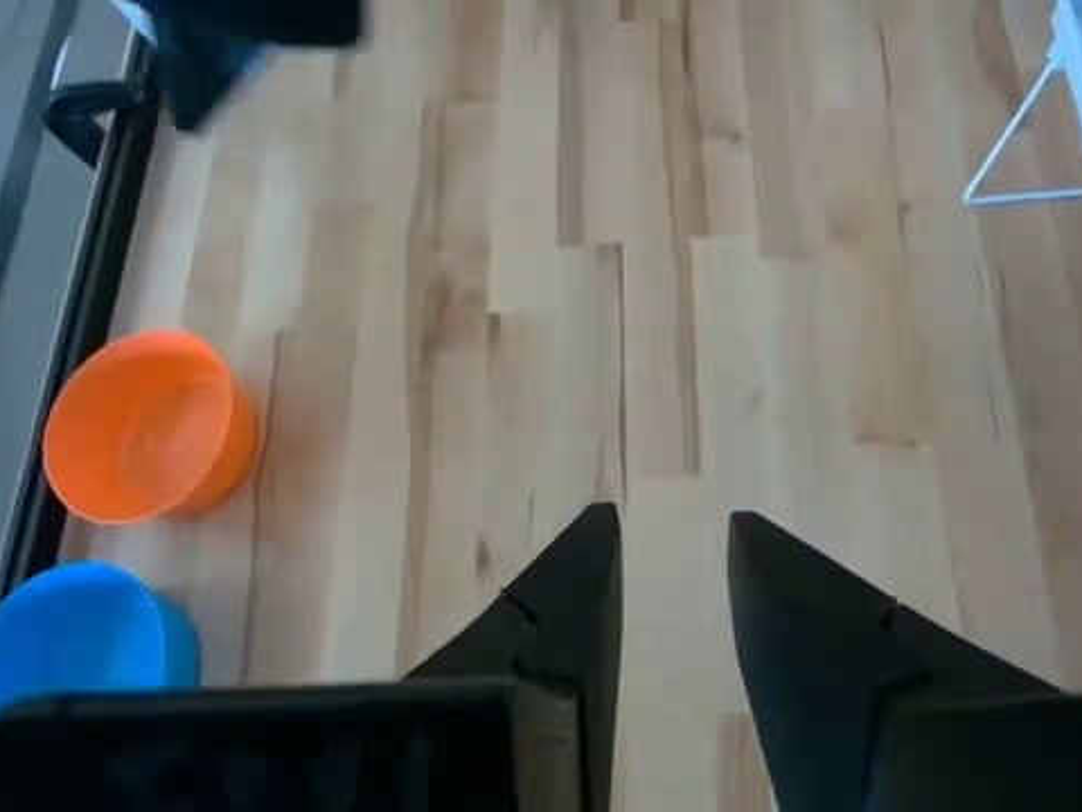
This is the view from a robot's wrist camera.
Operator: Is the orange bowl at (149, 438) wider than 50 mm across?
[1] No
[2] Yes
Robot: [2]
Operator: Which way does the orange bowl at (149, 438) have to go in the picture to reach the blue bowl at (80, 634)? Up or down?
[1] up
[2] down
Robot: [2]
